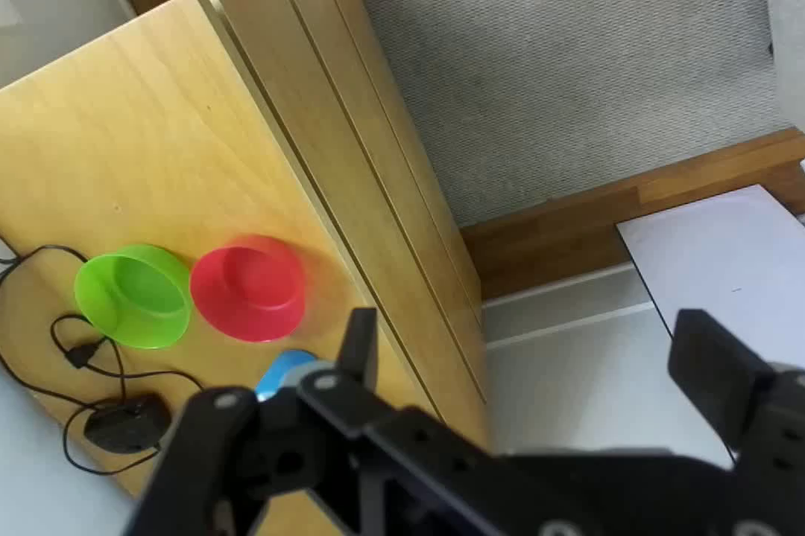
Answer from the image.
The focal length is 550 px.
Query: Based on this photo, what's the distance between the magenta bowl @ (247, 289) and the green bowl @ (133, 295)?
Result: Roughly 13.3cm.
